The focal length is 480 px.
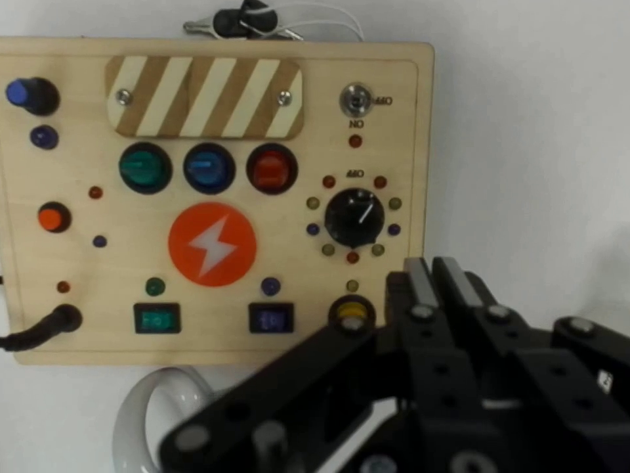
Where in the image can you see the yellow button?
(352, 309)

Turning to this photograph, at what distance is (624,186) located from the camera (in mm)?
236

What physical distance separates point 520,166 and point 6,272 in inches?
9.97

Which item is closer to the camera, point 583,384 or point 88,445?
point 583,384

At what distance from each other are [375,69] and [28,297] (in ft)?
0.635

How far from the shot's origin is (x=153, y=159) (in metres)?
0.215

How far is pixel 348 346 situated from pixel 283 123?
0.125 m

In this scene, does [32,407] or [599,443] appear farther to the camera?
[32,407]

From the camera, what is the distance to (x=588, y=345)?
0.366 ft

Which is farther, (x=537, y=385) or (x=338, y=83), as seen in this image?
(x=338, y=83)

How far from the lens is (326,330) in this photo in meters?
0.118

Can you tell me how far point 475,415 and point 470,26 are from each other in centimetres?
19.8

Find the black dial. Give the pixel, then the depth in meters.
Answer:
(355, 218), 0.205 meters

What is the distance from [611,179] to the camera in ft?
0.774

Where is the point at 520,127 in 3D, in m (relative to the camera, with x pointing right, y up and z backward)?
(0.101, 0.054, -0.233)

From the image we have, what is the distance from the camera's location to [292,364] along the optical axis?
0.105m

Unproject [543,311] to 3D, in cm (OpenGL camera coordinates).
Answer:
(12.2, -4.0, -25.2)

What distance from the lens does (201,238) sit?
22.4 centimetres

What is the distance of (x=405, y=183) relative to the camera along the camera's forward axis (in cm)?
21.4
